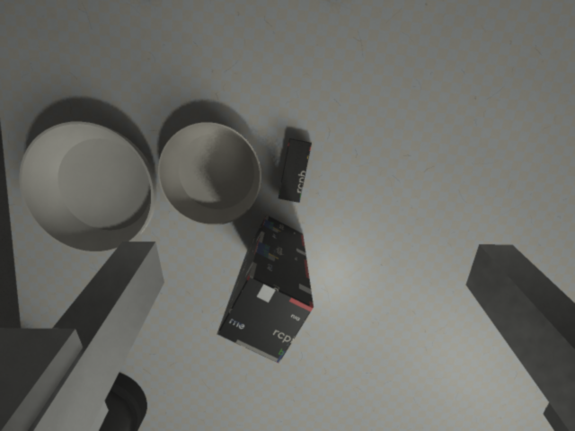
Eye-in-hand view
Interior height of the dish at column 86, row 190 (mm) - 30 mm
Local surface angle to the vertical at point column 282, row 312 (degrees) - 90°
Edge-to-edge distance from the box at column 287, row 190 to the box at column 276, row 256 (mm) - 23 mm
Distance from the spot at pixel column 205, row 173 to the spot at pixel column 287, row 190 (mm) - 84 mm
